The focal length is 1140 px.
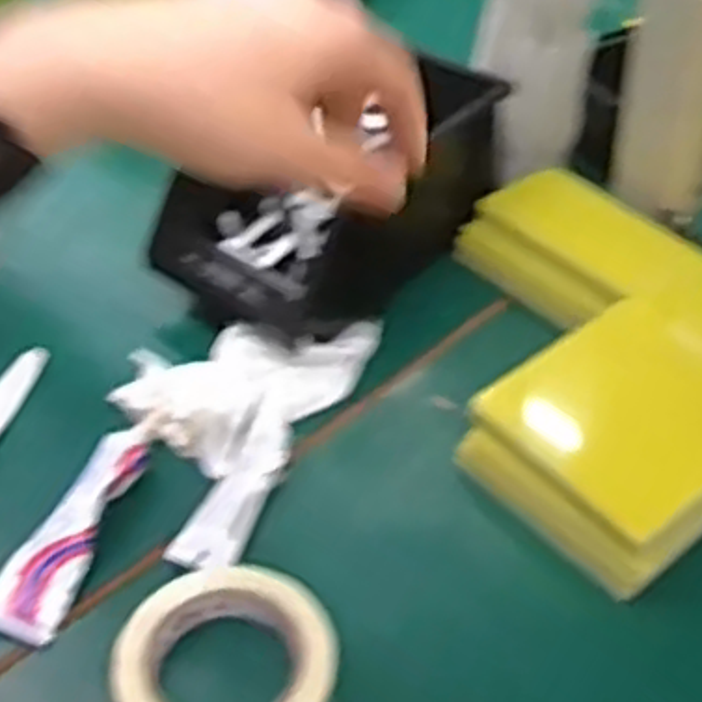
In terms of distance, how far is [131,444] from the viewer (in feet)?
2.307

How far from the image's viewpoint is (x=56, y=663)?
0.619 meters

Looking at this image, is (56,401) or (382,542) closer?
(382,542)

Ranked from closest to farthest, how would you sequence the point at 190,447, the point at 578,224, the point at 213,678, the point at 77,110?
the point at 77,110, the point at 213,678, the point at 190,447, the point at 578,224

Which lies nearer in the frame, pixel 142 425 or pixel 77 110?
pixel 77 110

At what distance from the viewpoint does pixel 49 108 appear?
304 mm

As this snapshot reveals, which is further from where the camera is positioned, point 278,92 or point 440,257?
point 440,257

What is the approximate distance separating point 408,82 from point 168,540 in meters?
0.392

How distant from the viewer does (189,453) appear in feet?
2.363

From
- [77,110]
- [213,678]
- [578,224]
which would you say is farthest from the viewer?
[578,224]

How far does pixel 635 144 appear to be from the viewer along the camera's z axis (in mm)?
817

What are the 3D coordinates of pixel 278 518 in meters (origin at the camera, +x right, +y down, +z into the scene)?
(-0.043, 0.099, 0.682)

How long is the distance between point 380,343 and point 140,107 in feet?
1.617

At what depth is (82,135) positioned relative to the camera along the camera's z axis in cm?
31.2

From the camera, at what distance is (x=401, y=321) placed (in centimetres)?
81.8

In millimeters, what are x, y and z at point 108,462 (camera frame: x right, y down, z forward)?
(-146, 67, 686)

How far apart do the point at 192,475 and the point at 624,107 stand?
15.71 inches

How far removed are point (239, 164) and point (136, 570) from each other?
1.243 ft

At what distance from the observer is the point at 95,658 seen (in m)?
0.619

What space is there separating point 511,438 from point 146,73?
0.431 meters

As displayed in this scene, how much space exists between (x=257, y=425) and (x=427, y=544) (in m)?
0.132

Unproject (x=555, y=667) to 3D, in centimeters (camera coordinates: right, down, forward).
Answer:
(10.9, 16.8, 62.2)

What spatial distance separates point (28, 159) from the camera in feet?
1.013
